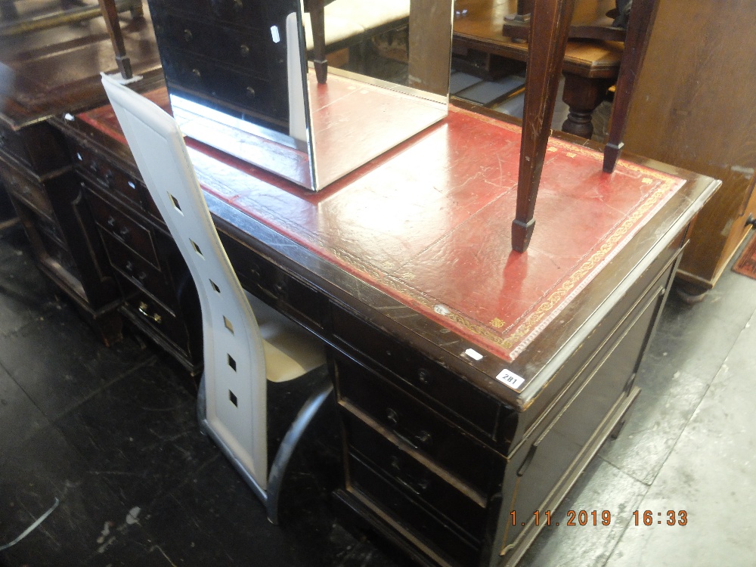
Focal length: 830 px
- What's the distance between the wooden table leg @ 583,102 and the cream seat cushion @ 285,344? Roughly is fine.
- 4 feet.
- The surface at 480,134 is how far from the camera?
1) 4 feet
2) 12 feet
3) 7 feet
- 3
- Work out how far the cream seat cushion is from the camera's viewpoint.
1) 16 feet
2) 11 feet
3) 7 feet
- 3
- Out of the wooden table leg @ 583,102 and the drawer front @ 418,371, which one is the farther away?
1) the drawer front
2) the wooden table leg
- 2
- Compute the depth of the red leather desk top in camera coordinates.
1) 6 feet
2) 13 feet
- 1
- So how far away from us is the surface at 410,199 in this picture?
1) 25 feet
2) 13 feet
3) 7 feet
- 3
